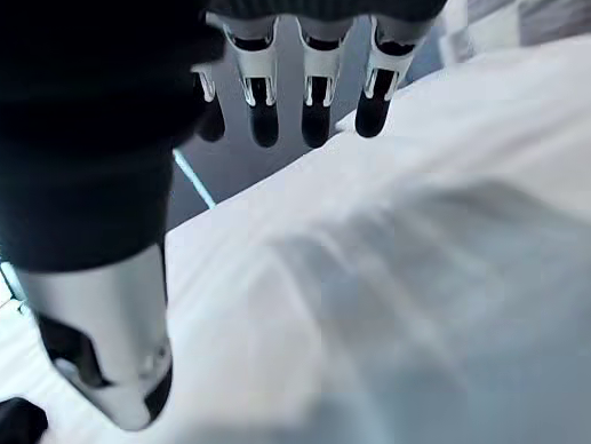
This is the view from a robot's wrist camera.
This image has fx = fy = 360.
closest to lens, the surface at column 438, row 277 or the surface at column 137, row 206: The surface at column 137, row 206.
sensor-to-surface at column 95, row 290 distance: 6.7 cm.
the surface at column 583, row 112 camera range: 21.5 cm.
